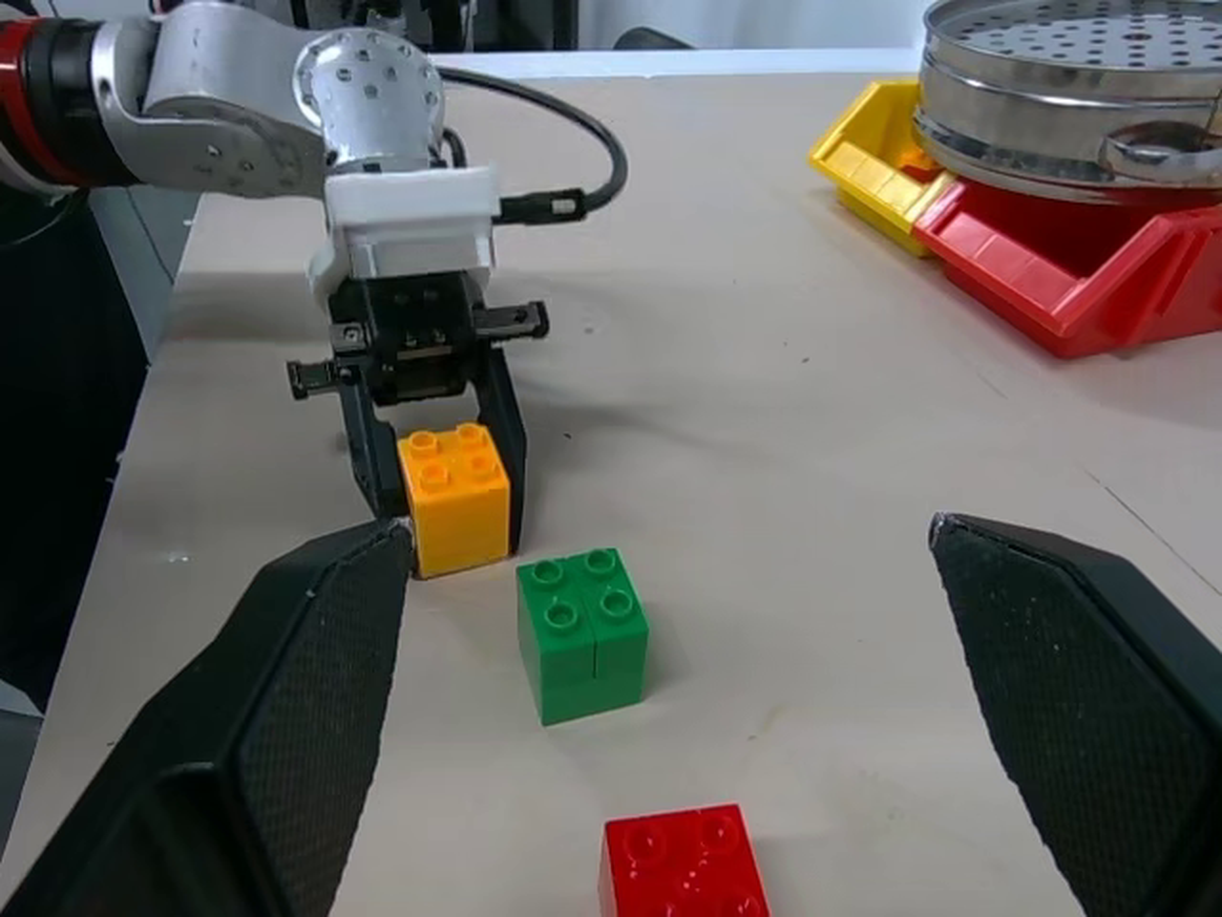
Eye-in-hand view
distance from the orange-yellow cube at 455,476 to the small red studded plastic brick at 676,864 - 13 cm
the orange-yellow cube width, estimated - 3 cm
the orange-yellow cube tip-to-tip length - 4 cm
the orange-yellow cube z distance from camera - 24 cm
